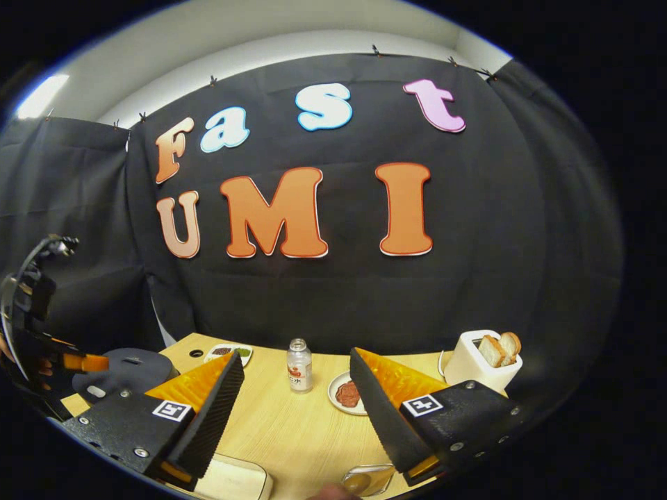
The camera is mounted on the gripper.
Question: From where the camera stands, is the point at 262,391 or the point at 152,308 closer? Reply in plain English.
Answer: For the point at 262,391 versus the point at 152,308, closer to the camera is the point at 262,391.

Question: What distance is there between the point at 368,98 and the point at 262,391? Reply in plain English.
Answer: The segment joining the point at 368,98 and the point at 262,391 has a length of 1058 mm.

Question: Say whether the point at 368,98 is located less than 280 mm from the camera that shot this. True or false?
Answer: false

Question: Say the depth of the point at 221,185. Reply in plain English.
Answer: The distance between the lens and the point at 221,185 is 689 mm.

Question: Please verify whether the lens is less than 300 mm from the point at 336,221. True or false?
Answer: false

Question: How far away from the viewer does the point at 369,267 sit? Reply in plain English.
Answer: The depth of the point at 369,267 is 668 mm.

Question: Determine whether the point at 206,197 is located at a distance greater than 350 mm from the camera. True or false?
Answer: true

